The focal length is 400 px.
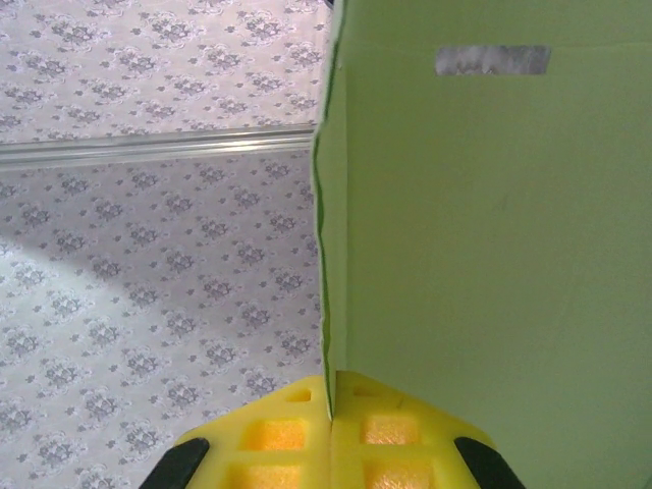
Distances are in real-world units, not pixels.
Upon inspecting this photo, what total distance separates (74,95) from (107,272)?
30.5 centimetres

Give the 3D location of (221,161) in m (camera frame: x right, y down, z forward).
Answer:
(-0.214, -0.169, 0.805)

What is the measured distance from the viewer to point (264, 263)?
743mm

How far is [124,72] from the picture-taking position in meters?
0.62

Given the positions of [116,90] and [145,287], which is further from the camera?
[145,287]

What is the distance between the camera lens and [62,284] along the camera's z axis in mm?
700

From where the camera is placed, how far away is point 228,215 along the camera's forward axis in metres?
0.77

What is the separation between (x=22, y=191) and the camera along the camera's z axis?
75.0 cm

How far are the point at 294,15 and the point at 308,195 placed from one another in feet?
1.07

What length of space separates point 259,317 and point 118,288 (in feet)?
0.84

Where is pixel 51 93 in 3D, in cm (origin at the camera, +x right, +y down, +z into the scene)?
(-44.8, -24.6, 63.9)

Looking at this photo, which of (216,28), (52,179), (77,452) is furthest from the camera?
(52,179)

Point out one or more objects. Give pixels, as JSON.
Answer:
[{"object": "panel", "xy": [490, 255]}]

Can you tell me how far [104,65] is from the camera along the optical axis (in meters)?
0.60

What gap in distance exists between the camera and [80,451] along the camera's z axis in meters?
0.62

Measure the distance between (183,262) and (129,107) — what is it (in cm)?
28.9

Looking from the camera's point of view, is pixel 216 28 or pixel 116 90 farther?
pixel 116 90

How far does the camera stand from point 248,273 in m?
0.73
